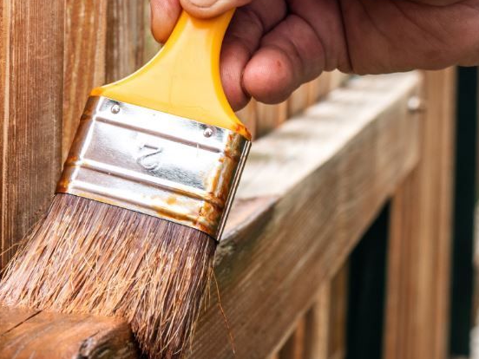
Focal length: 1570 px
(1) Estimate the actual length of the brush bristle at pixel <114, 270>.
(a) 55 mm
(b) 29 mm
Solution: (a) 55 mm
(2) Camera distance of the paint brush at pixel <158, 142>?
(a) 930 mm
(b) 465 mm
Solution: (b) 465 mm
